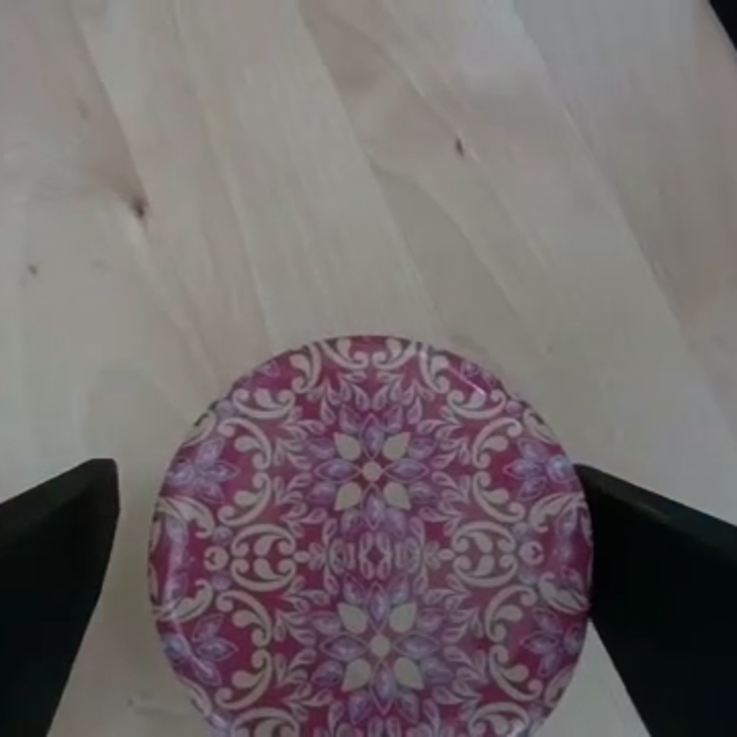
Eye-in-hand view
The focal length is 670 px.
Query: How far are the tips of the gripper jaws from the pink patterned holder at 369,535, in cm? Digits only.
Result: 2.2
